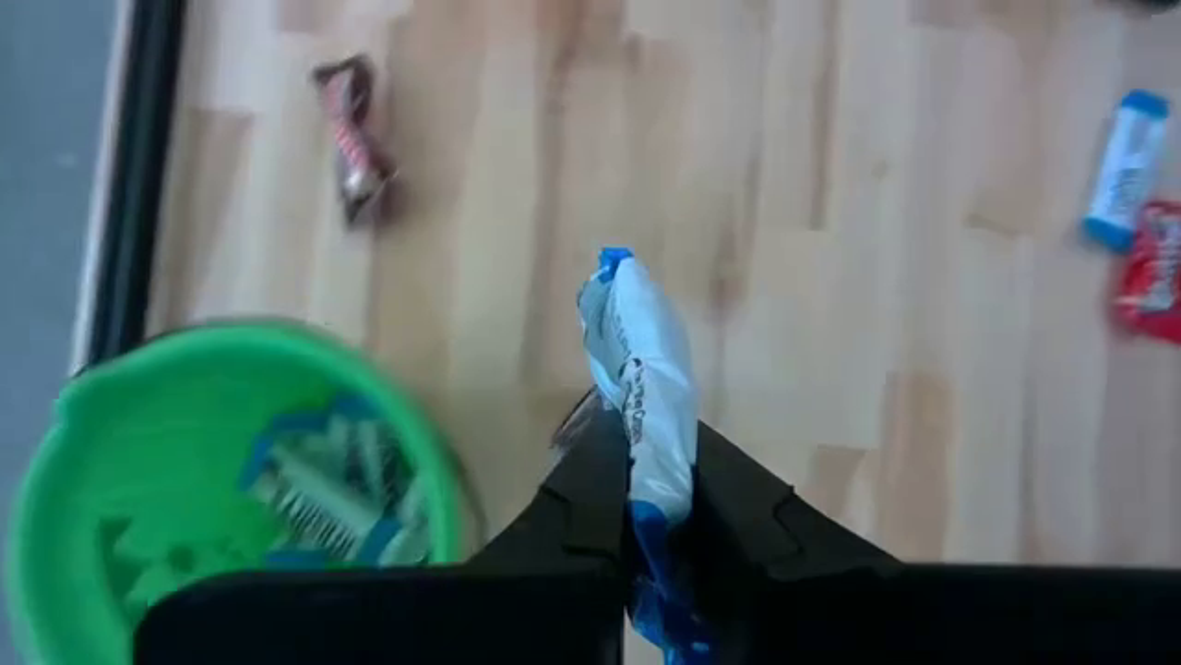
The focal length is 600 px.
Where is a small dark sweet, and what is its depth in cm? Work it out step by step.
Location: (342, 80)
Edge pixels: (339, 61), (377, 219)
Apparent span = sqrt((377 - 339)^2 + (219 - 61)^2) = 163 px
Actual span: about 9.4 cm
Depth = focal length * actual span / apparent span = 600 * 9.4 / 163 = 34.6 cm
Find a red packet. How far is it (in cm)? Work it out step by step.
Location: (1150, 287)
Edge pixels: (1147, 204), (1147, 333)
Apparent span = 333 - 204 = 129 px
Actual span: about 7.7 cm
Depth = focal length * actual span / apparent span = 600 * 7.7 / 129 = 35.8 cm
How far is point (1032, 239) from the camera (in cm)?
36.2
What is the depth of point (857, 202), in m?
0.363
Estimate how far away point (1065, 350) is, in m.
0.359
